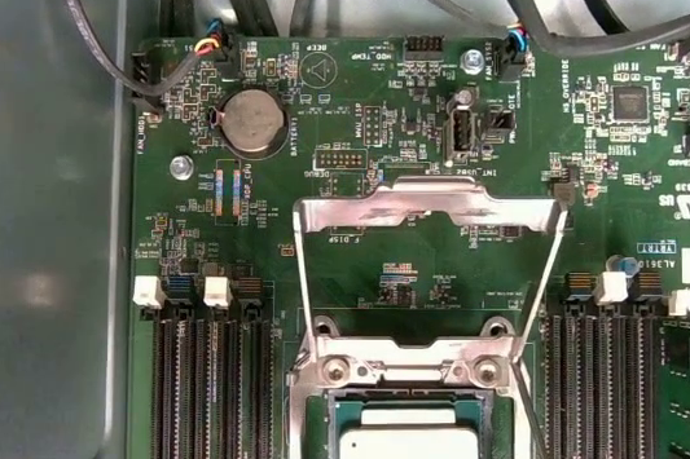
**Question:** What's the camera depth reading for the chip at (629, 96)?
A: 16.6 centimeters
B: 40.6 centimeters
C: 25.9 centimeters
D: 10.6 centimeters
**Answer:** A

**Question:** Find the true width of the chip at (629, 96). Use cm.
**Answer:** 1.1 centimeters

